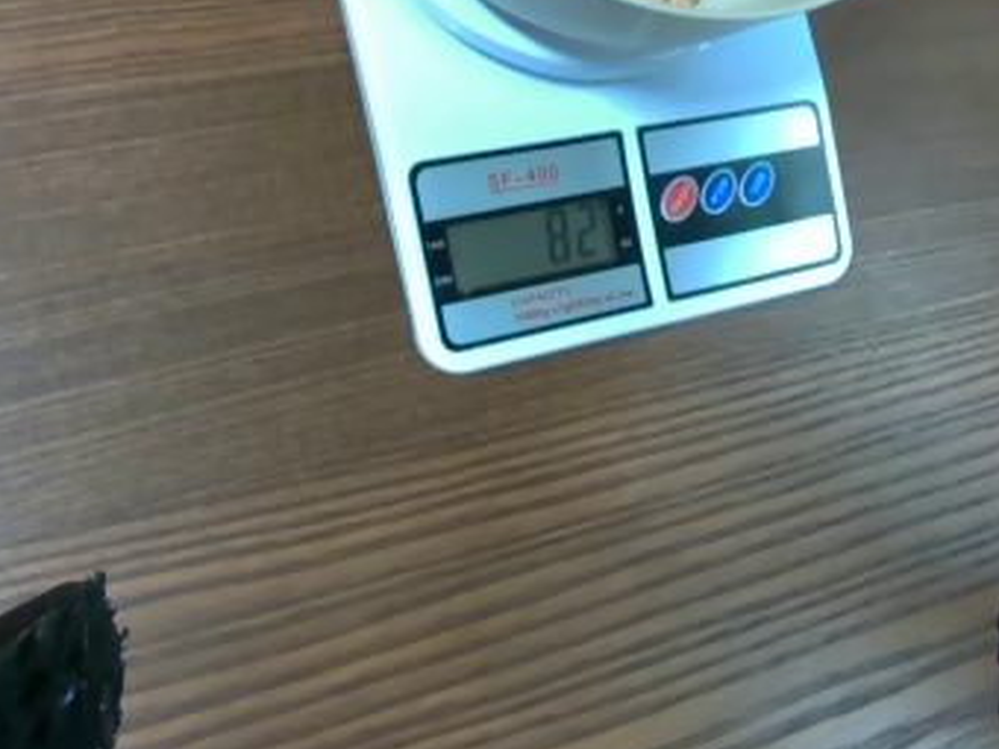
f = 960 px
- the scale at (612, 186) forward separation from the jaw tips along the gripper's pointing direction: 21 centimetres
